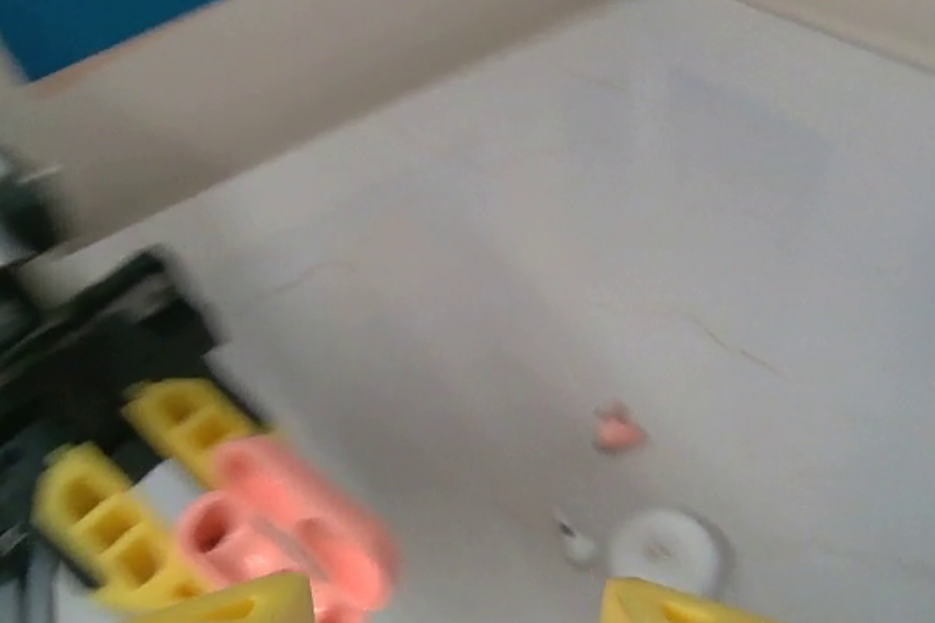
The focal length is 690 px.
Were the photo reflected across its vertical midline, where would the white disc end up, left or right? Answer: left
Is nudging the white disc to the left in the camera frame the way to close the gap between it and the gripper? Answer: yes
